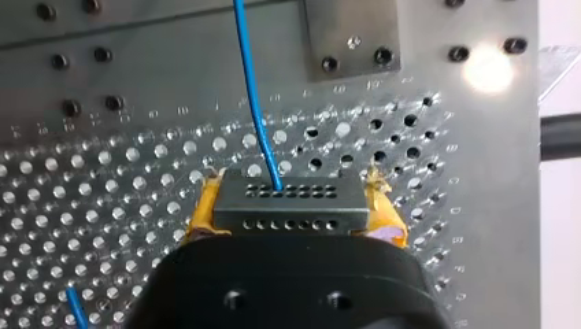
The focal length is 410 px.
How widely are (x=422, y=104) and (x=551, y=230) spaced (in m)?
0.14

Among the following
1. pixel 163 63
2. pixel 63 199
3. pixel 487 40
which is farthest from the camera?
pixel 63 199

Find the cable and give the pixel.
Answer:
[254, 88]

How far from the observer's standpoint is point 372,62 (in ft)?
0.79

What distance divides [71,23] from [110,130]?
0.230 ft

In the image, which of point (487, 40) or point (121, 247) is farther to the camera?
point (121, 247)

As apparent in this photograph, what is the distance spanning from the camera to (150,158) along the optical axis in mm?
273

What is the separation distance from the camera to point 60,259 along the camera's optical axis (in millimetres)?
299

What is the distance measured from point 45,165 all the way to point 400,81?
0.24m

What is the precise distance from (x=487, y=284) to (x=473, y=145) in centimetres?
9.2

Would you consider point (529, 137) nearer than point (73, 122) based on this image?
Yes

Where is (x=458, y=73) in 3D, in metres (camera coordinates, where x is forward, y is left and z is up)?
(0.237, -0.097, 0.055)

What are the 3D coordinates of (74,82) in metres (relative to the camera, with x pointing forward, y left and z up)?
(0.269, 0.140, 0.056)

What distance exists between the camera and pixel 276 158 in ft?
0.86

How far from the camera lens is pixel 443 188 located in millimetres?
254

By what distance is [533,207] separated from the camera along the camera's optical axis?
0.25 meters

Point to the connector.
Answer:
[288, 200]

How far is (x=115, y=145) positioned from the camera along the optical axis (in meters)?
0.27

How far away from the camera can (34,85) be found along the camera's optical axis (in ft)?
0.90
